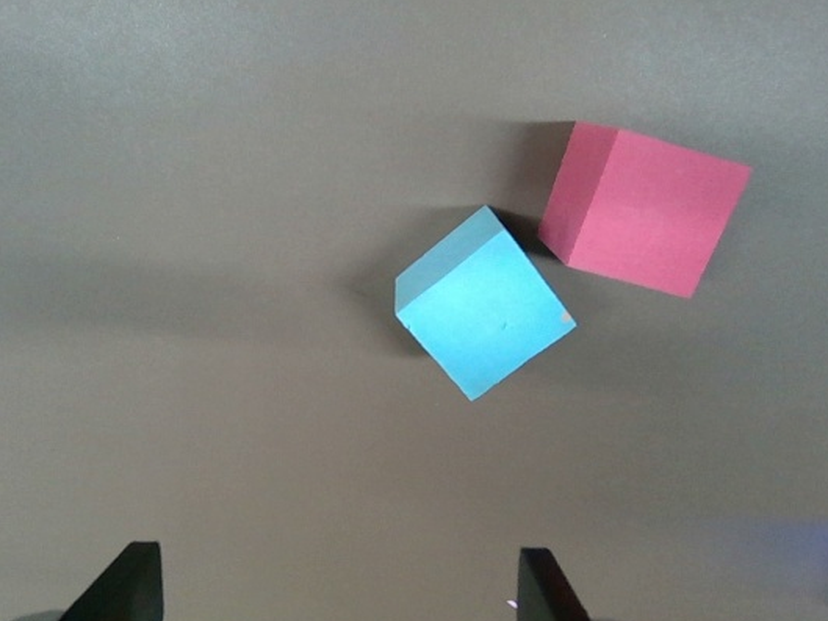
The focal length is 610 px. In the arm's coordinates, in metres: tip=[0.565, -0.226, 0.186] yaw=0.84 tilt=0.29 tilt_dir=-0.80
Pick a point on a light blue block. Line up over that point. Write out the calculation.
Light blue block: at (482, 302)
Where the gripper would land: (366, 331)
Error right in the picture ≈ 0.056 m
Error up in the picture ≈ 0.035 m
Picture right, in the arm's axes = (cos(yaw), sin(yaw)) = (cos(0.84), sin(0.84)) = (0.667, 0.745)
Picture up, in the arm's axes = (-sin(yaw), cos(yaw)) = (-0.745, 0.667)
Move = error right · picture right + error up · picture up = 0.056 · (0.667, 0.745) + 0.035 · (-0.745, 0.667) = (0.011, 0.065) m
Goal = tip + move = (0.565, -0.226) + (0.011, 0.065) = (0.576, -0.161) m
Length of the move = √(0.011² + 0.065²) = 0.066 m
Lined up to begin with (within 0.02 m)? 0.066 ≥ 0.02, so no
